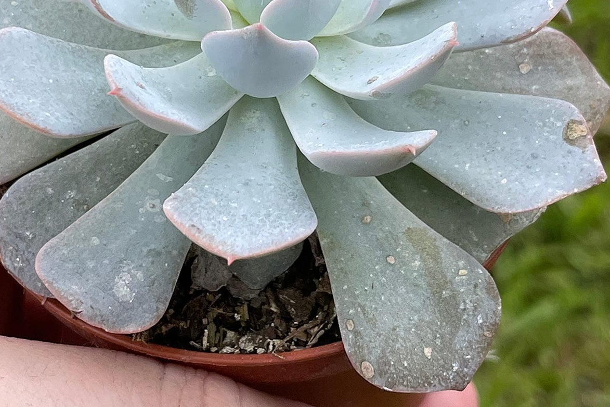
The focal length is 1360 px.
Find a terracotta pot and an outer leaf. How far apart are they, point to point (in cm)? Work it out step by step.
Terracotta pot: pixel (249, 369), depth ≈ 20.9 cm
Outer leaf: pixel (496, 145), depth ≈ 20.9 cm
Gap across the image ≈ 5.1 cm
Depth gap = 20.9 - 20.9 = 0.0 cm
Straight-line distance = √(gap across the image² + depth gap²) = √(5.1² + 0.0²) = 5.1 cm
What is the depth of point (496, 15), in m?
0.207
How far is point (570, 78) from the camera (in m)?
0.225
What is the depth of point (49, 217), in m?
0.213
